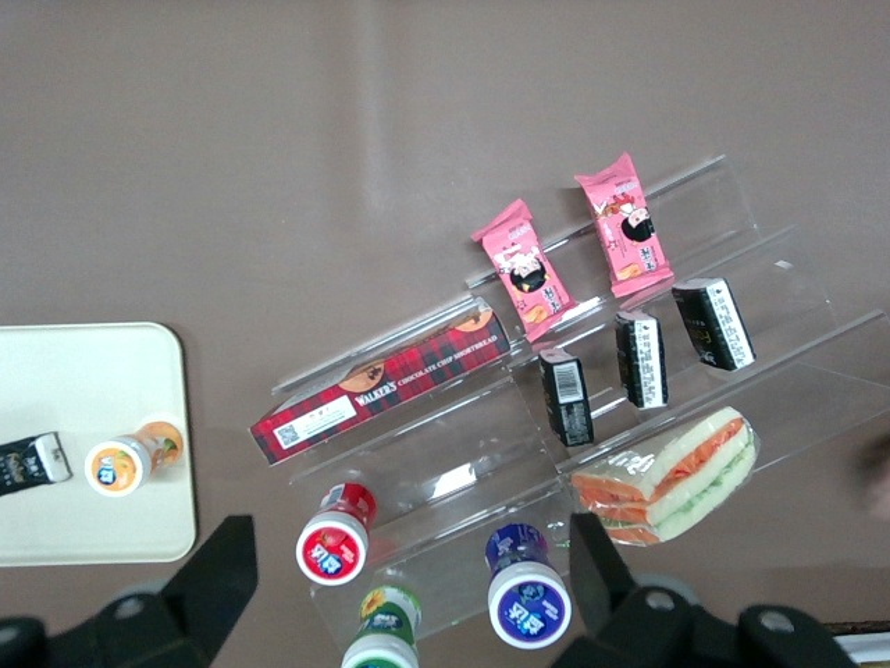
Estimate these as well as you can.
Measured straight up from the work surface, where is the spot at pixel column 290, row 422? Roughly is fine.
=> 4 inches.
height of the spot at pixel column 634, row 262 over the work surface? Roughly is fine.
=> 3 inches.
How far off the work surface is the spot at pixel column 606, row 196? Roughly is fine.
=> 3 inches.
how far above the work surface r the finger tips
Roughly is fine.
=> 16 inches.
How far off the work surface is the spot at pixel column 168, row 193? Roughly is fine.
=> 0 inches.
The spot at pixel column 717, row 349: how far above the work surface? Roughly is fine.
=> 5 inches.
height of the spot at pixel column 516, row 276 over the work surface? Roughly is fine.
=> 3 inches.
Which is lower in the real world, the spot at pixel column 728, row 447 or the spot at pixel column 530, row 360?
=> The spot at pixel column 530, row 360.
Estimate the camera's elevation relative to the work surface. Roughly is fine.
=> 22 inches.
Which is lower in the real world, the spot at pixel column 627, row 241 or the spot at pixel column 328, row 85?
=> The spot at pixel column 328, row 85.
